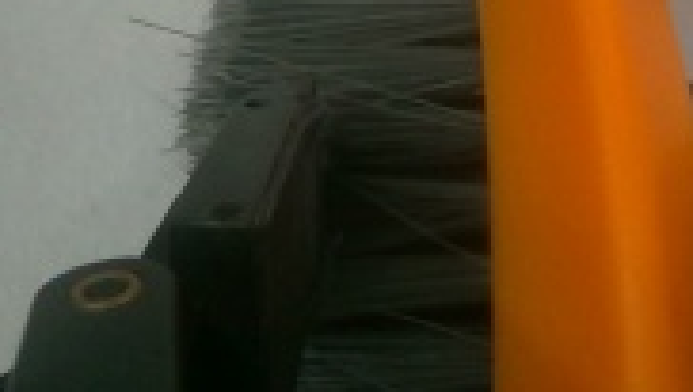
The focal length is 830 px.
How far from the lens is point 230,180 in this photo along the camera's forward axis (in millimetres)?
79

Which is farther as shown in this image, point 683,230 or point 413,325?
point 413,325

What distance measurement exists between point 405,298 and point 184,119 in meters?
0.058

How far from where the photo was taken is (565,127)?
8.3 cm

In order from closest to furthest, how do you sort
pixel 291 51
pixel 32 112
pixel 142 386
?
1. pixel 142 386
2. pixel 291 51
3. pixel 32 112

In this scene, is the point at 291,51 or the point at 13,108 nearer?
the point at 291,51

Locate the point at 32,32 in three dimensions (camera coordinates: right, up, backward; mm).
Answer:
(-58, 31, -157)

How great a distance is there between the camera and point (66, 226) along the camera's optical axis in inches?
5.59

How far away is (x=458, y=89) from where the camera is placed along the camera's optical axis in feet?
0.364

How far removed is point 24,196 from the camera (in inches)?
5.75

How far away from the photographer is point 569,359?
0.250ft

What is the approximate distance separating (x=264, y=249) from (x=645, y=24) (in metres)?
0.048

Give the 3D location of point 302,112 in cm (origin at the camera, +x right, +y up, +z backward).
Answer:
(-0.5, 1.0, -9.4)

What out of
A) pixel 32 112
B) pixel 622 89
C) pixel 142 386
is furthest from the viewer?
pixel 32 112

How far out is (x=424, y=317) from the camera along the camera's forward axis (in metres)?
0.102

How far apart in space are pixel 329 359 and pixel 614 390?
0.128 ft

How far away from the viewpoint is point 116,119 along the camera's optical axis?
5.74 inches

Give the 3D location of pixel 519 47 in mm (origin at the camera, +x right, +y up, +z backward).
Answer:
(19, 16, -88)

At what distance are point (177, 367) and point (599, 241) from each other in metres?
0.040

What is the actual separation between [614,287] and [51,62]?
115 millimetres

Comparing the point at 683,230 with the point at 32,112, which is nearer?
the point at 683,230

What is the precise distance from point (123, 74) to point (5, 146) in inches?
0.95

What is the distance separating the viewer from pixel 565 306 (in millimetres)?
78
